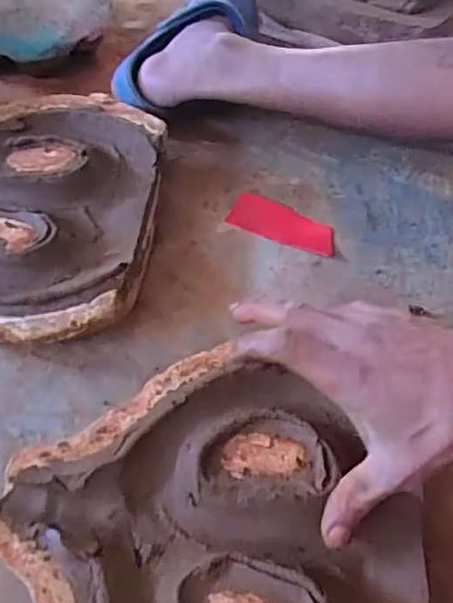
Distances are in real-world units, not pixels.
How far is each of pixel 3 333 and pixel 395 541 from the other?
0.295 meters

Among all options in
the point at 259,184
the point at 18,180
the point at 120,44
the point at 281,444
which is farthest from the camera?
the point at 120,44

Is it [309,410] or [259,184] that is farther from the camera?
[259,184]

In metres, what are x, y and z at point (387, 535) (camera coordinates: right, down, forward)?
(0.099, 0.143, 0.396)

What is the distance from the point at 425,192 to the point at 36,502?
48.3cm

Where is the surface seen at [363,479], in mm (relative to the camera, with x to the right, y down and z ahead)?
(81, 103, 373)

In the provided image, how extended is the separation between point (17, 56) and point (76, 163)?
10.08 inches

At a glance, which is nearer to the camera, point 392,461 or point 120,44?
point 392,461

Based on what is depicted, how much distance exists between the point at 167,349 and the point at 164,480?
12.5 cm

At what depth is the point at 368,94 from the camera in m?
0.553

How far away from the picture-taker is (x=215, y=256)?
0.573 metres

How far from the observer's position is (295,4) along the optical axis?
31.17 inches

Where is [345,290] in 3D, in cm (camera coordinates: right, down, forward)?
(10.8, -1.1, 55.5)

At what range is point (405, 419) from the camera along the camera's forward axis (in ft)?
1.162

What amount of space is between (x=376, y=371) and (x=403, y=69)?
320 mm

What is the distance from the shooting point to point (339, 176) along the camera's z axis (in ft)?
2.160

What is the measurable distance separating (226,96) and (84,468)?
15.36 inches

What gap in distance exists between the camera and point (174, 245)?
57.8 cm

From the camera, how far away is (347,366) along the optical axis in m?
0.363

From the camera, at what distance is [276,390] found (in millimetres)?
439

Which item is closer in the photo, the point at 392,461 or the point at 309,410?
the point at 392,461

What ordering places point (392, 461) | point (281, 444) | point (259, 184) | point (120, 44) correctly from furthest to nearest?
1. point (120, 44)
2. point (259, 184)
3. point (281, 444)
4. point (392, 461)

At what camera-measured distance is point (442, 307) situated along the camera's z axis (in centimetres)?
55.6
